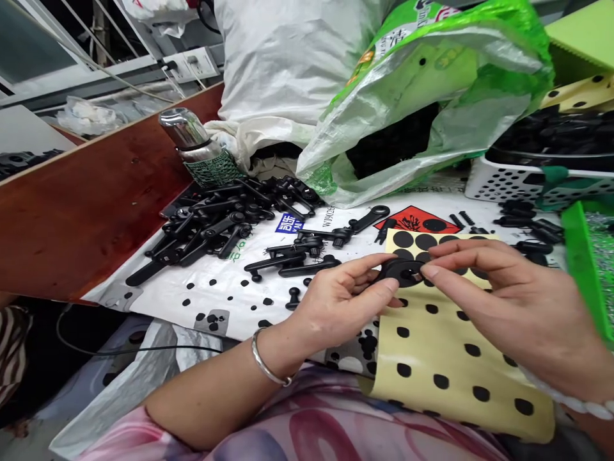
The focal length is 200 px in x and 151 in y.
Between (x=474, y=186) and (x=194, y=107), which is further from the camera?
(x=194, y=107)

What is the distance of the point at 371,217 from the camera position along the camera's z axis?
14.29 inches

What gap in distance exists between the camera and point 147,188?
0.377 metres

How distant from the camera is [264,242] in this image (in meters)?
0.371

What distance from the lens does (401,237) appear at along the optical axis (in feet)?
1.079

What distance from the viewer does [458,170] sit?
429 millimetres

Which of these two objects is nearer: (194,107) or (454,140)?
(454,140)

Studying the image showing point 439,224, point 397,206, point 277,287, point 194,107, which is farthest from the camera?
point 194,107

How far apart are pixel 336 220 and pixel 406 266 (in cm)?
20.7

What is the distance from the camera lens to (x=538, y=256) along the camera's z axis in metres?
0.277

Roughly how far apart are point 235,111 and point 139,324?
2.863ft

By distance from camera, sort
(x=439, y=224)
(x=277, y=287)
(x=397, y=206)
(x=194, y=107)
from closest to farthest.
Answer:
(x=277, y=287)
(x=439, y=224)
(x=397, y=206)
(x=194, y=107)

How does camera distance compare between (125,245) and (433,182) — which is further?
(433,182)

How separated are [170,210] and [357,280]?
17.53 inches

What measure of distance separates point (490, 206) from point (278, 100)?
0.489 m

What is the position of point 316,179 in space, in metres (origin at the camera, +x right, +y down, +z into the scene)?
(0.016, -0.121, 0.354)

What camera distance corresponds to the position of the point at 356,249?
333 millimetres

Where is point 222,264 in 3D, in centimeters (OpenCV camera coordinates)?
(-15.0, 8.0, 34.6)

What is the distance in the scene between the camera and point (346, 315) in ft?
0.509

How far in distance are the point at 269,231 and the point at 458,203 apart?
0.351 meters

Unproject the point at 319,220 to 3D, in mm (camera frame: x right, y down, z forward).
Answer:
(23, -25, 390)

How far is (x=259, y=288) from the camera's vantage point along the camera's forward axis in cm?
30.4

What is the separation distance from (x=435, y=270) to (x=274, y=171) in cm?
51.8
